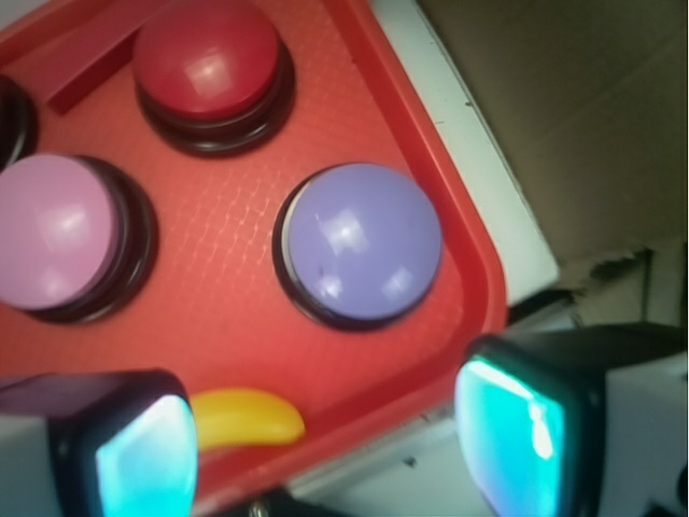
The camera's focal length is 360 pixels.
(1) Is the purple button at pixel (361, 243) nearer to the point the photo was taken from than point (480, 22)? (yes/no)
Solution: Yes
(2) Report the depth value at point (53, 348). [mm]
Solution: It's about 175 mm away.
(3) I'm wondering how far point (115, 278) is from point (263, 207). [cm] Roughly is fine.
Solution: Somewhere around 8 cm.
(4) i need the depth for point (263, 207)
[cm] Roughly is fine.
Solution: I'd estimate 19 cm.
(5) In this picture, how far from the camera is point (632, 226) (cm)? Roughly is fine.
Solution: Close to 15 cm.
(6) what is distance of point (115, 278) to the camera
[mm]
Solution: 163 mm.
